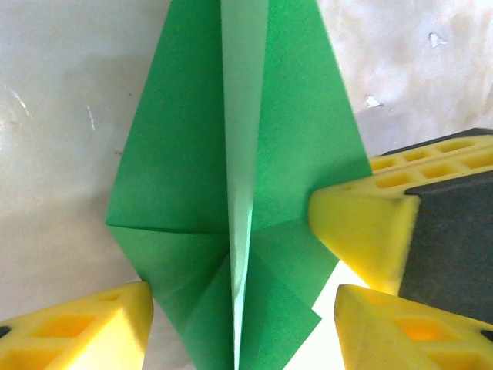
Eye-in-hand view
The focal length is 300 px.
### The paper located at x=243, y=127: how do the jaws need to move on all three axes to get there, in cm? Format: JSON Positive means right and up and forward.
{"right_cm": 0.0, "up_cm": 5.2, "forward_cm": 0.6}

